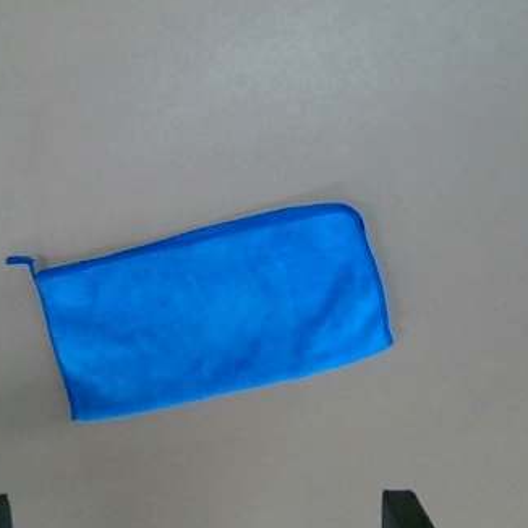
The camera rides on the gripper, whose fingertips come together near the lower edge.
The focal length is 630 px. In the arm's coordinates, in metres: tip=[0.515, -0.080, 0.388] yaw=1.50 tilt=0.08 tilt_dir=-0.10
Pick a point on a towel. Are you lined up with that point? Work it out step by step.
Towel: at (214, 308)
Spot straight below the gripper: (222, 257)
Gap right in the picture ≈ -0.008 m
Gap up in the picture ≈ -0.046 m
Picture right, in the arm's axes = (cos(yaw), sin(yaw)) = (cos(1.50), sin(1.50)) = (0.071, 0.997)
Picture up, in the arm's axes = (-sin(yaw), cos(yaw)) = (-0.997, 0.071)
Move = gap right × picture right + gap up × picture up = -0.008 × (0.071, 0.997) + (-0.046) × (-0.997, 0.071) = (0.045, -0.011) m
Target = tip + move = (0.515, -0.080) + (0.045, -0.011) = (0.560, -0.091) m
Distance to move = √(0.045² + (-0.011)²) = 0.046 m
Lined up (within 0.02 m)? 0.046 ≥ 0.02, so no
